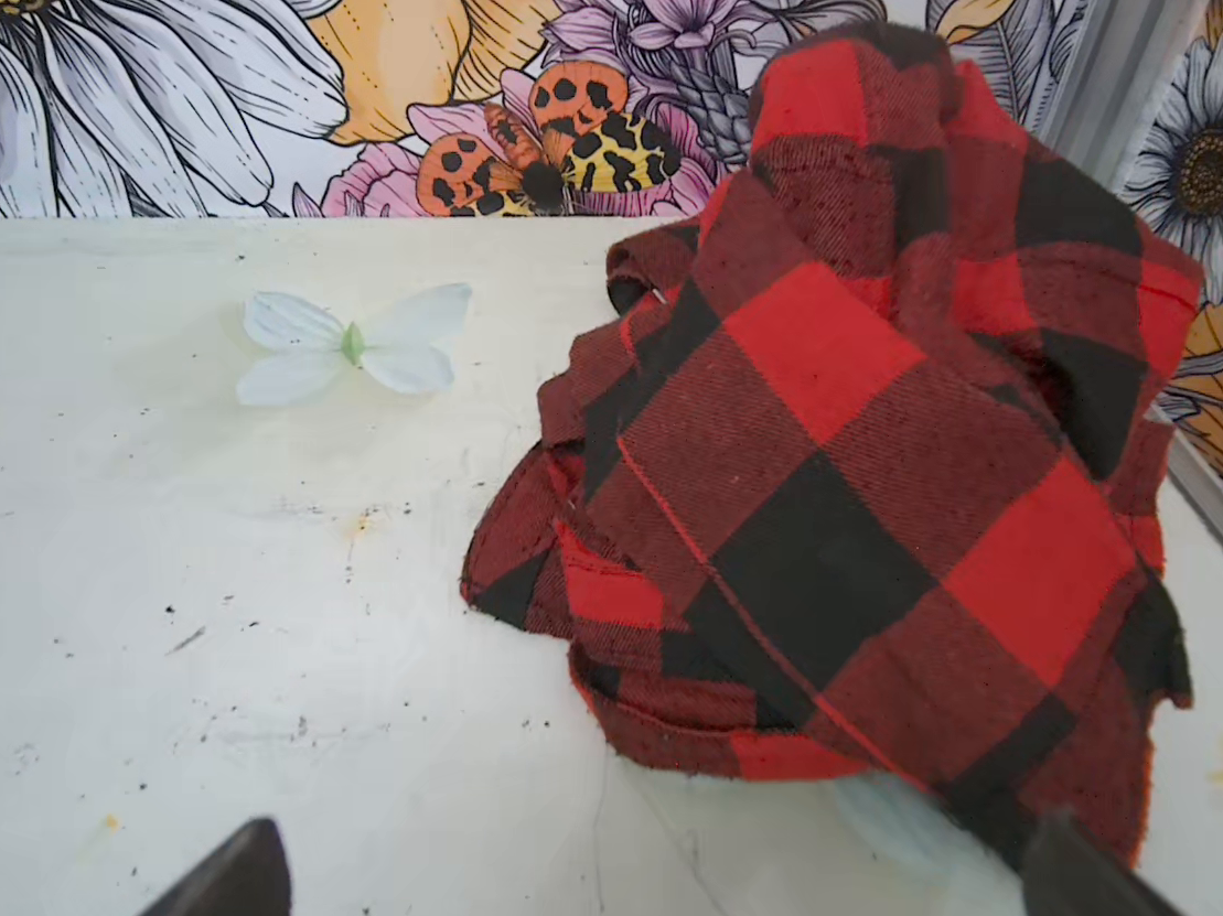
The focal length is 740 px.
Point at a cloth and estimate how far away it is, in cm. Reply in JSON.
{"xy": [826, 527], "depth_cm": 16.6}
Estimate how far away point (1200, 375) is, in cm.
37.7
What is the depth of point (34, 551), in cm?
24.5
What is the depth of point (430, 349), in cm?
33.1
